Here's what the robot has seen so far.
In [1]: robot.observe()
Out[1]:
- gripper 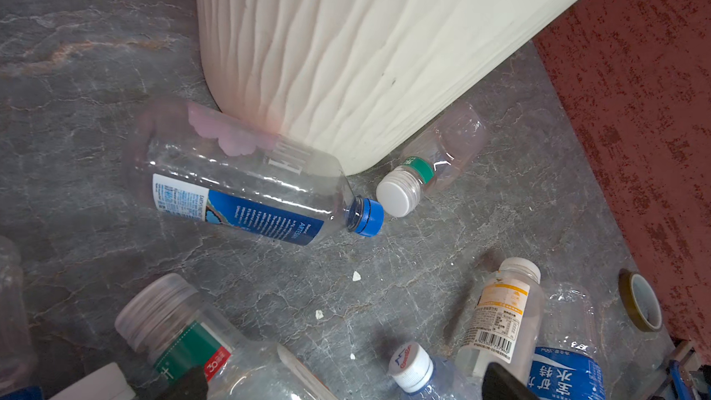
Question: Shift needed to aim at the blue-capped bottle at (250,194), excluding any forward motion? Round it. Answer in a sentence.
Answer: Go 6 cm to the left and 2 cm up.

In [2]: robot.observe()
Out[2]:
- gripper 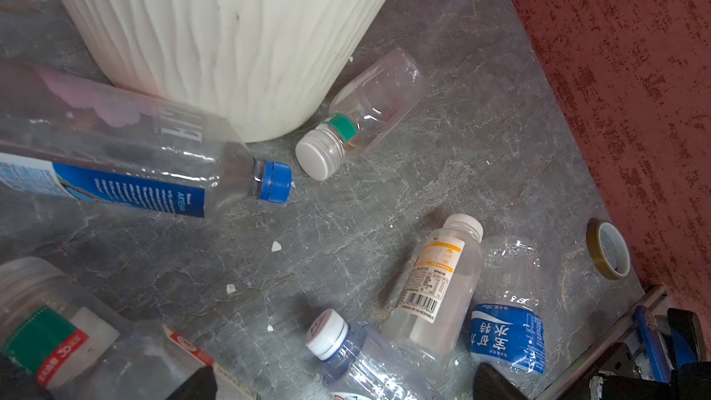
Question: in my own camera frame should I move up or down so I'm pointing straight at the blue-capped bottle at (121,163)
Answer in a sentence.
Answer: Head up to aim at the blue-capped bottle at (121,163).

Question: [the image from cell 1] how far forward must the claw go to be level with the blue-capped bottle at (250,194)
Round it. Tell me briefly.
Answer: 10 cm ahead.

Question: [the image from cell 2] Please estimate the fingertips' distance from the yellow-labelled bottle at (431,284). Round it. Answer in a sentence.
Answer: It measures 17 cm.

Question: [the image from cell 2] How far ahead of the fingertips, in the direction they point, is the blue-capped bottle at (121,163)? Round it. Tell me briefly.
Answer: Around 10 cm to go.

